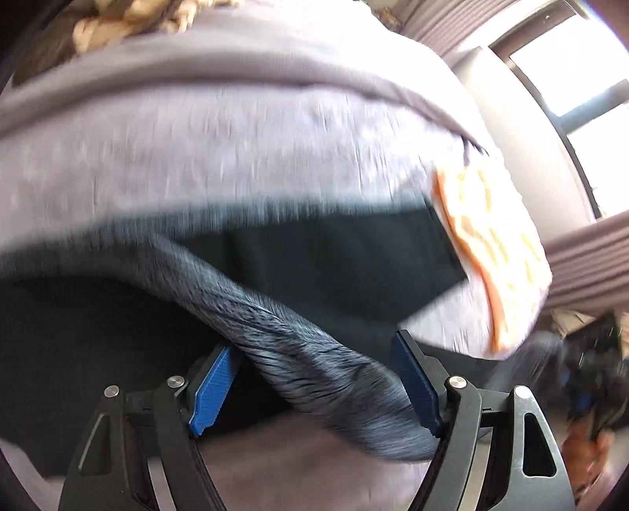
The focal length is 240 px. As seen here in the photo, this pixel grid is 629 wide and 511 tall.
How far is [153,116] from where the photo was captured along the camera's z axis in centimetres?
16.6

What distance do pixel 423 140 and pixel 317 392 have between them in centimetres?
40.6

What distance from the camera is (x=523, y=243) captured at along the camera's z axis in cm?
41.9

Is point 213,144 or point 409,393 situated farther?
point 213,144

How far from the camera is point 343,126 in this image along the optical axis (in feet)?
0.87

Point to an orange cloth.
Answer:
(496, 243)

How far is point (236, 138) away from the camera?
0.20m

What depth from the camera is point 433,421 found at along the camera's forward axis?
62 millimetres

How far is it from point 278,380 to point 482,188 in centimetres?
48.6

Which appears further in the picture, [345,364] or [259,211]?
[259,211]

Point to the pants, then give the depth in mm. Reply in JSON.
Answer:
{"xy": [315, 353], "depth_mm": 115}

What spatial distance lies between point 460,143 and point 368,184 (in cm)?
34.3

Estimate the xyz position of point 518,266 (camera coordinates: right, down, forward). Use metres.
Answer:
(0.405, 0.000, 0.358)

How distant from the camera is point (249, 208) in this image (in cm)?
19.6

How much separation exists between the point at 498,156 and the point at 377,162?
0.60 m

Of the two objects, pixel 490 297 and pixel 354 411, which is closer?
pixel 354 411

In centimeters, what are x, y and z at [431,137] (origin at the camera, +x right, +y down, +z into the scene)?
(21.0, -23.5, 35.9)

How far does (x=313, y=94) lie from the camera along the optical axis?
25.7 centimetres

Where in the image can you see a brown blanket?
(130,19)

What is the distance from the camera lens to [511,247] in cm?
35.9

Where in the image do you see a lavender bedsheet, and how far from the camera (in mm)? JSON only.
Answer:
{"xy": [235, 157], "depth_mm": 198}
